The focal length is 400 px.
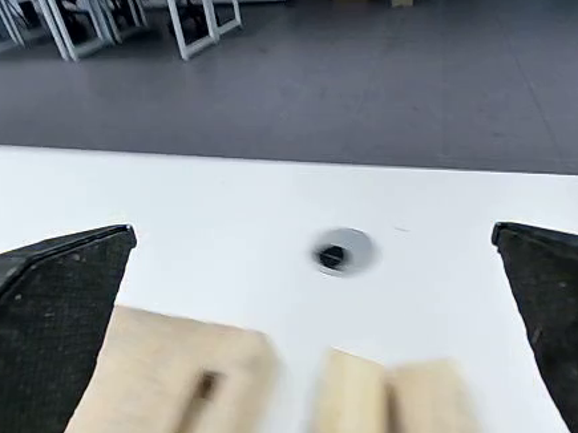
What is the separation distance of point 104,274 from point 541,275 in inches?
3.48

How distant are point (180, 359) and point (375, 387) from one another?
0.369 feet

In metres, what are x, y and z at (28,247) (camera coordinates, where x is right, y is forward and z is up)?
(-0.047, 0.077, -0.006)

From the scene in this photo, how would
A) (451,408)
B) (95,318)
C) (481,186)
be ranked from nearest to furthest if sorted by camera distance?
1. (95,318)
2. (451,408)
3. (481,186)

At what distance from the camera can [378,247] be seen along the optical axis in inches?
12.89

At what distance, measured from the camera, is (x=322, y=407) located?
21.0 centimetres

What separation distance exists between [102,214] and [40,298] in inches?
15.52

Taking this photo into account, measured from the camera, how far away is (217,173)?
46.3 centimetres

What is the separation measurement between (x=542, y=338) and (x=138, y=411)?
0.209 metres

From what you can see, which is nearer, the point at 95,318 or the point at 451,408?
the point at 95,318

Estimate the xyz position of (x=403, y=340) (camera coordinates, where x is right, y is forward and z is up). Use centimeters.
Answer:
(7.3, 25.4, -7.9)

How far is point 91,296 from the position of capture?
0.084 meters

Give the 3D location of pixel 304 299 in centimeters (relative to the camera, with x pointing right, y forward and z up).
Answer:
(1.2, 29.6, -6.1)

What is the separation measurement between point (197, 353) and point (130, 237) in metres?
0.163

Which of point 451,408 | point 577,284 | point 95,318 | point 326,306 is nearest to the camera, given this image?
point 577,284

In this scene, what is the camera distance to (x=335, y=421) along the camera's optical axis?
0.203 m

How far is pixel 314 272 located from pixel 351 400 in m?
0.120

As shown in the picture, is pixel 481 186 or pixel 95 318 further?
pixel 481 186

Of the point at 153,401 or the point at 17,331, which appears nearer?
the point at 17,331

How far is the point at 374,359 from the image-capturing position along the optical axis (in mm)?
247

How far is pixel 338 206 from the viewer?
380mm

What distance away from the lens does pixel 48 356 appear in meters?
0.071

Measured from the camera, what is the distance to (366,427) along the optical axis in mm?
198
